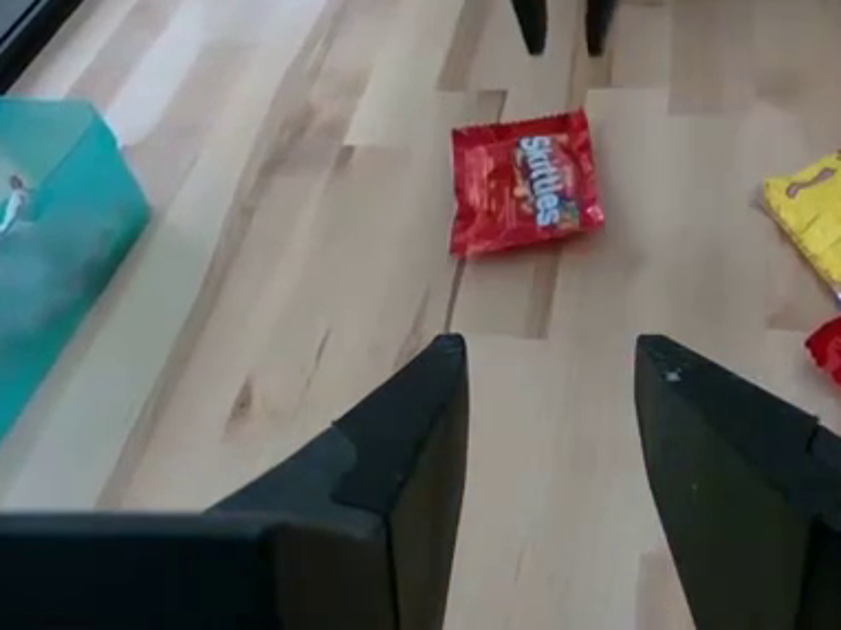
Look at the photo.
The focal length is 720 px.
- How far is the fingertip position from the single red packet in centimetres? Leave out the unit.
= 23.1
